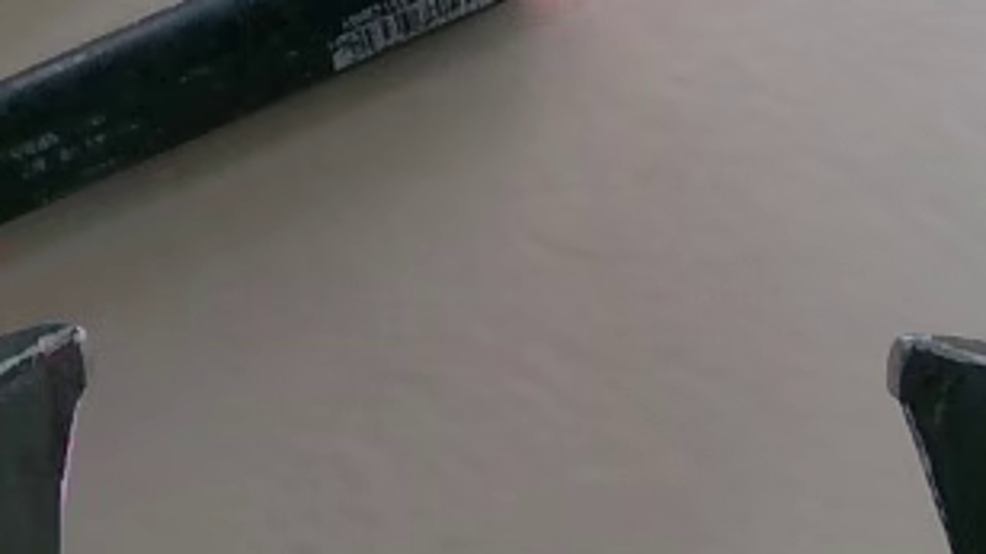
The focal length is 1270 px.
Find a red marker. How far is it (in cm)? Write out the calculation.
Position in the image: (168, 78)
Edge pixels: (105, 35), (155, 153)
Size in the image = sqrt((155 - 105)**2 + (153 - 35)**2) = 128 px
Actual size ~ 1.8 cm
Depth = focal length * actual size / size in the image = 1270 * 1.8 / 128 = 17.9 cm
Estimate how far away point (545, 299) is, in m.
0.168
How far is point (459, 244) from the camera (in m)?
0.175
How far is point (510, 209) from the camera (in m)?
0.177
